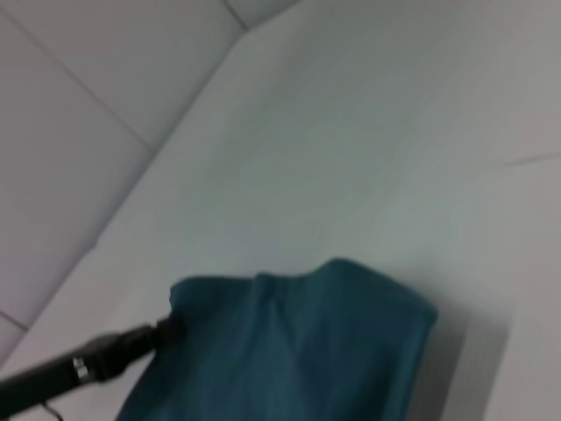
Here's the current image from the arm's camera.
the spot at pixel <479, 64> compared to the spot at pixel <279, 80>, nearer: The spot at pixel <479, 64>
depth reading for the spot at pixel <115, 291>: 70.0 centimeters
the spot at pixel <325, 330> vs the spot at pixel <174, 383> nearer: The spot at pixel <325, 330>
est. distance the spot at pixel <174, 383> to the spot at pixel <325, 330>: 17.3 centimeters
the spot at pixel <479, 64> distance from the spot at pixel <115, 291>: 51.1 centimeters
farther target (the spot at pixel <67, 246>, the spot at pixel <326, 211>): The spot at pixel <67, 246>
